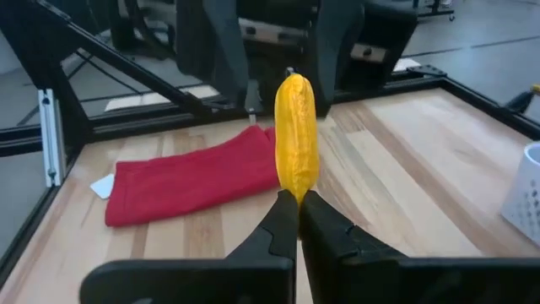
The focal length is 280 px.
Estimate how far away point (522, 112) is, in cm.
46.4
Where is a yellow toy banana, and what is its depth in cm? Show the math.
Pixel: (296, 139)
Edges: (275, 141), (317, 140)
Span in pixels = √((317 - 275)² + (141 - 140)²) = 42 px
Physical span ≈ 1.6 cm
Depth = focal length · physical span / span in pixels = 280 · 1.6 / 42 = 10.7 cm
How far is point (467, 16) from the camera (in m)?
4.183
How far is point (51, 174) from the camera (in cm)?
40.3
